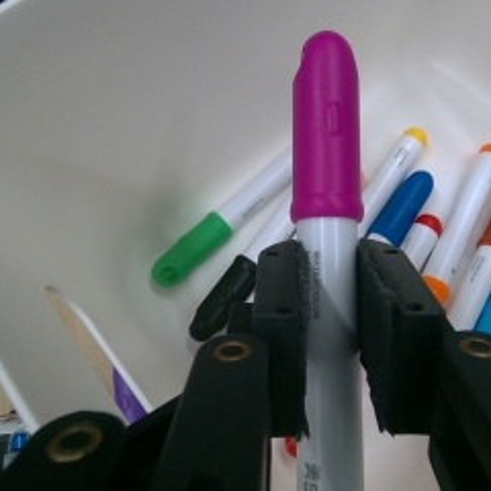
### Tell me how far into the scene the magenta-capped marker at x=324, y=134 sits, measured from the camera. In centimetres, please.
10.6 centimetres

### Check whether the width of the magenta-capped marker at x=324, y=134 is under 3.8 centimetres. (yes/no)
Yes

